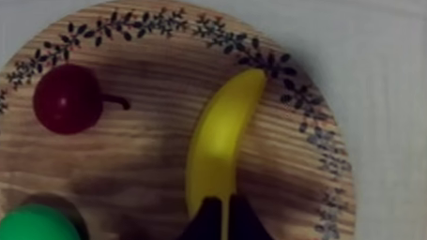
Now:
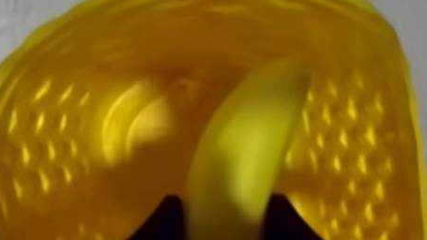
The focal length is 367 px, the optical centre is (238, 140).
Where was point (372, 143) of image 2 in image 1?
out of view
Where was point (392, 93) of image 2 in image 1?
out of view
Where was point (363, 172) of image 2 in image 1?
out of view
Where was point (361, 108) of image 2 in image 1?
out of view
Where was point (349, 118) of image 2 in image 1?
out of view
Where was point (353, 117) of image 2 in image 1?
out of view
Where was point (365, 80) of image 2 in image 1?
out of view
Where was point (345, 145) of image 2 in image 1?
out of view
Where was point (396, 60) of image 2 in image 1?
out of view
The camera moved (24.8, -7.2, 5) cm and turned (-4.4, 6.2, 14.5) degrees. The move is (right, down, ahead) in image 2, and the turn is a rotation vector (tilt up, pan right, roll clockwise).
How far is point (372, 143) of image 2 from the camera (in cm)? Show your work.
Match in image 1: out of view, so can't triangulate
Depth ≈ 17.6 cm
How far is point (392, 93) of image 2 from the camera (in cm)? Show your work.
Match in image 1: out of view, so can't triangulate
Depth ≈ 15.0 cm
